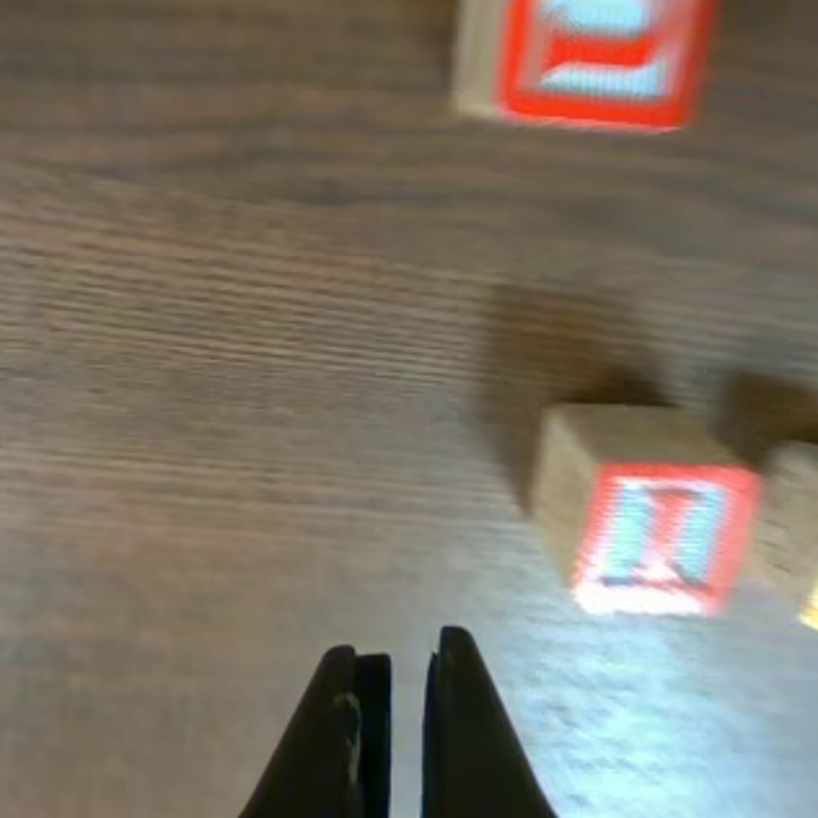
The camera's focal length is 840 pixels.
What's the grasp width for the block located at x=643, y=495? Measure in metres. Tell me briefly.
I'd put it at 0.045 meters.

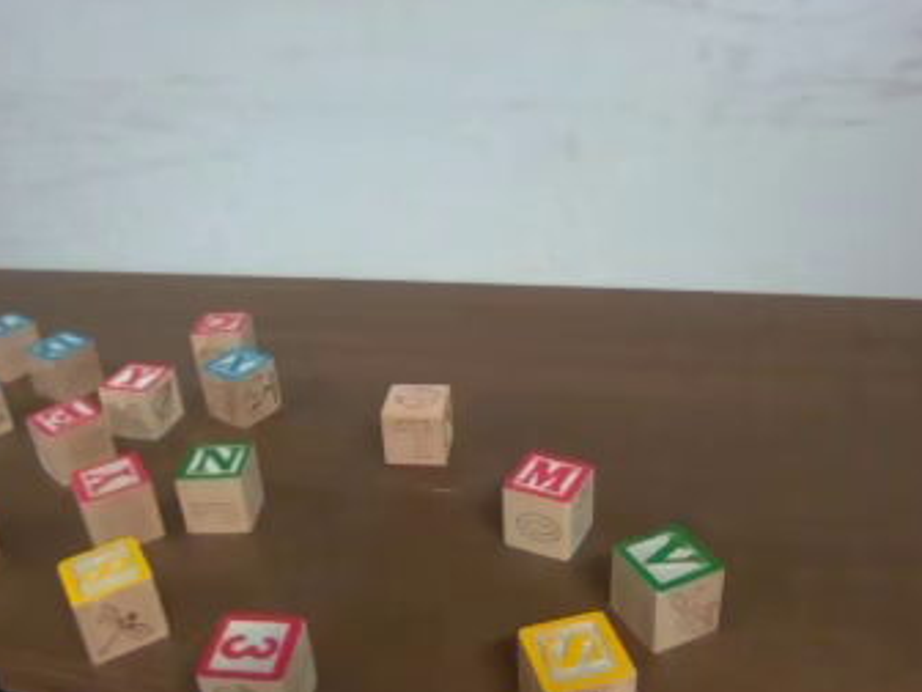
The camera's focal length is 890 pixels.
What's the grasp width for the yellow block located at x=574, y=652? Measure in metres. Tell me briefly.
I'd put it at 0.030 meters.

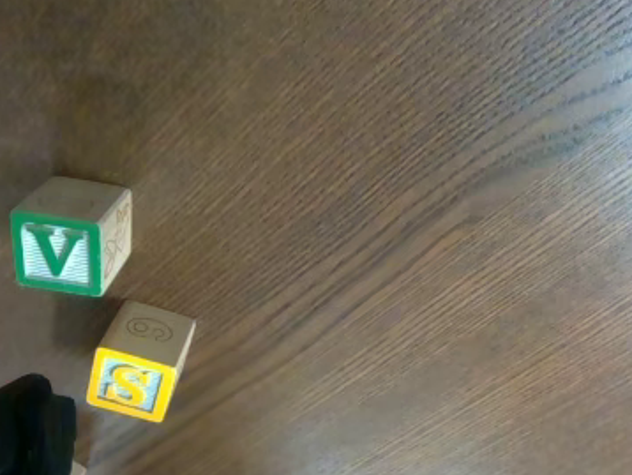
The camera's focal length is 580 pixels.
What's the grasp width for the cube located at x=142, y=352? Measure in metres. Tell me briefly.
I'd put it at 0.031 meters.

